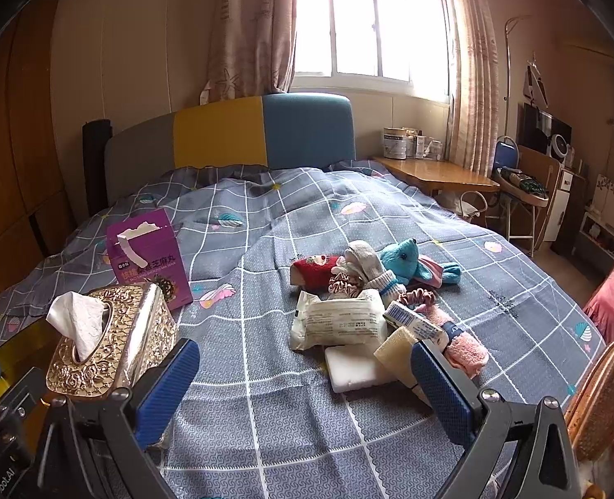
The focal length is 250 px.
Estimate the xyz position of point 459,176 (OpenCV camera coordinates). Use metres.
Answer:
(0.741, -0.367, 1.034)

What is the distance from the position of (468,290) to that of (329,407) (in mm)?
321

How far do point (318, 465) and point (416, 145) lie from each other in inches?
58.88

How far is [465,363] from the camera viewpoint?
223 mm

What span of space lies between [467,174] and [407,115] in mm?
511

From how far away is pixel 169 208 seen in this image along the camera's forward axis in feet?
2.035

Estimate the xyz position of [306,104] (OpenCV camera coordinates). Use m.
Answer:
(0.000, -0.609, 0.934)

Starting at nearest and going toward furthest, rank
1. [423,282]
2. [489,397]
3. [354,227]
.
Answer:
[489,397] → [423,282] → [354,227]

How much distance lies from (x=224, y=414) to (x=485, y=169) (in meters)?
1.751

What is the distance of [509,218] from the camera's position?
1.337 metres

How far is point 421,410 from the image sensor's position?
21.0cm

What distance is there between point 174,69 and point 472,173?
1644 mm

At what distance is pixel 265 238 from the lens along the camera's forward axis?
1.696 ft

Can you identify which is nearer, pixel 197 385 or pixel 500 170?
pixel 197 385

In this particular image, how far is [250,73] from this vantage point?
0.933 m

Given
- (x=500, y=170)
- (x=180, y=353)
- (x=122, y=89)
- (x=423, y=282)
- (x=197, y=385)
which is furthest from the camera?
(x=500, y=170)

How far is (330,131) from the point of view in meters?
0.980

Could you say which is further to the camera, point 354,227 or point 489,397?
point 354,227

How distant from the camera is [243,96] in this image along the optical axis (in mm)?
1004

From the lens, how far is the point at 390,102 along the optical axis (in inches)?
48.67

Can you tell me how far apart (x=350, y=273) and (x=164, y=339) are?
26.7cm

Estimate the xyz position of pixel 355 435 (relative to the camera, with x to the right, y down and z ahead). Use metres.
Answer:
(0.048, 0.179, 0.193)
